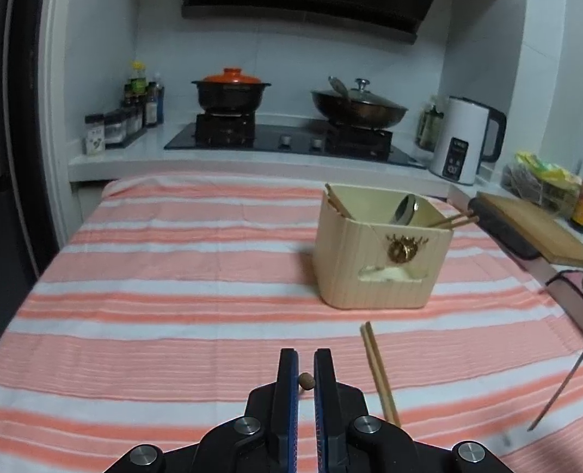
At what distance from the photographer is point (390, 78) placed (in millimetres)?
1253

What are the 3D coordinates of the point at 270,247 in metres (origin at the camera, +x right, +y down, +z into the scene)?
(-0.034, 0.017, 0.538)

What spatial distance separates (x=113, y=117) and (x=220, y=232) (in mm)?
557

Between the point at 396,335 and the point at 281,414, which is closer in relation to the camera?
the point at 281,414

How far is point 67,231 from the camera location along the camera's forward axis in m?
0.742

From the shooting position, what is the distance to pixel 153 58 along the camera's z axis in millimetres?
1110

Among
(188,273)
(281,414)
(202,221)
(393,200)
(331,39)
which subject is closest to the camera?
(281,414)

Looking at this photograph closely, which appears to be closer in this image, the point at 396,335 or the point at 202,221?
the point at 396,335

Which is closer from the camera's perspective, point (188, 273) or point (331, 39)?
point (188, 273)

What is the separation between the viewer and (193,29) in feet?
3.545

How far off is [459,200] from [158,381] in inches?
32.00

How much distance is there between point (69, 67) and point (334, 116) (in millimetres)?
780

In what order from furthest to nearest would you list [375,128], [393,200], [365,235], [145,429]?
[375,128]
[393,200]
[365,235]
[145,429]

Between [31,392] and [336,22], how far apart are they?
141.0 centimetres

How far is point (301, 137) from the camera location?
42.18 inches

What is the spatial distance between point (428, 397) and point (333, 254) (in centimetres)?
19.9

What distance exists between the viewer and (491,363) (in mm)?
346

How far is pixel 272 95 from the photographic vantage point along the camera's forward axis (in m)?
1.257

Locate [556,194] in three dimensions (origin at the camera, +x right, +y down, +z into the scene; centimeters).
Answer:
(79.1, -15.3, 77.7)

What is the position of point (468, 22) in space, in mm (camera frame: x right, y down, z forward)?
(682, -878, 997)

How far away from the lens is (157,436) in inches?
9.27

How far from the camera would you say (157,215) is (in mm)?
601

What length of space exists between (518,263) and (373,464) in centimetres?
68.2
